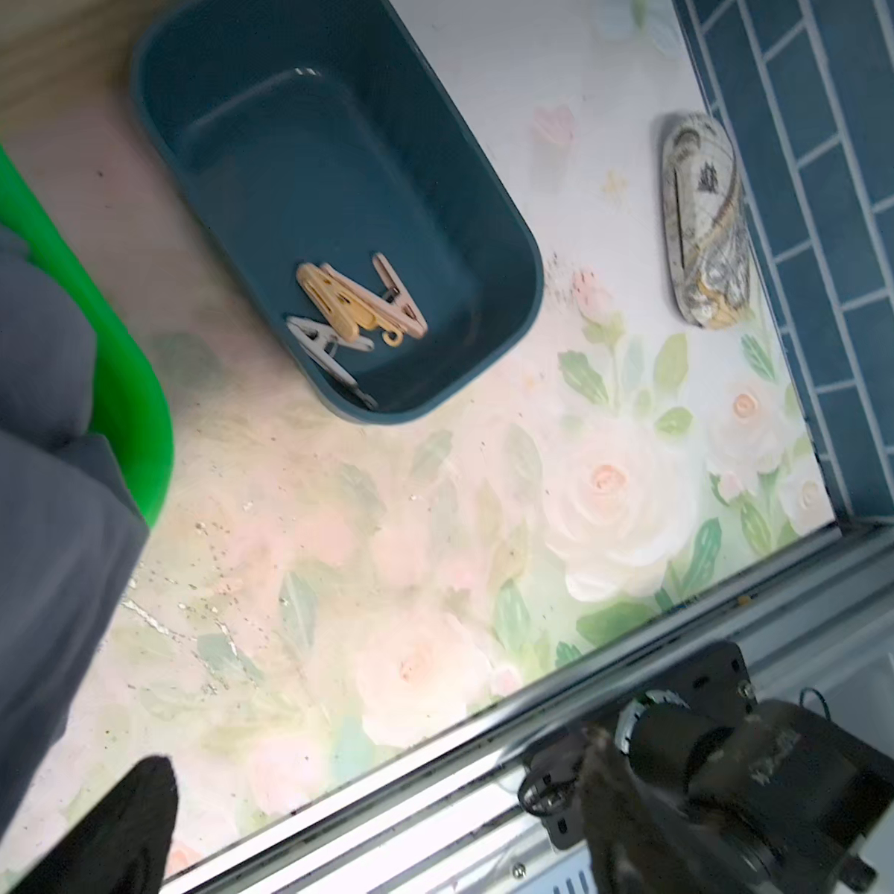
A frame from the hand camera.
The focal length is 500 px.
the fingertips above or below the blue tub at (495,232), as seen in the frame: below
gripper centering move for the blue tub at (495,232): 8 centimeters to the right, 8 centimeters up
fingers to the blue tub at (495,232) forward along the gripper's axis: 29 centimeters
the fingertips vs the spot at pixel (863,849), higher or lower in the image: higher
